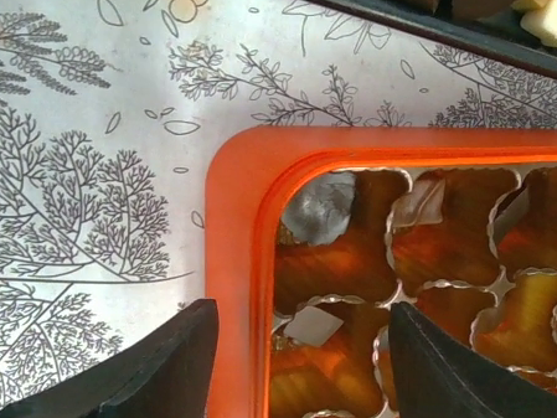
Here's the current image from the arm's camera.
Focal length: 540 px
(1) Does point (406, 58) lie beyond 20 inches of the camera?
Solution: no
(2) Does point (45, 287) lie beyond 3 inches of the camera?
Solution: yes
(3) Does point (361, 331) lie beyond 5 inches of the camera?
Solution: yes
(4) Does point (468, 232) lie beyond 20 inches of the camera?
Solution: no
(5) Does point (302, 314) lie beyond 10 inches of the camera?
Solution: no
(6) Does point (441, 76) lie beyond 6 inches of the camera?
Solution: yes
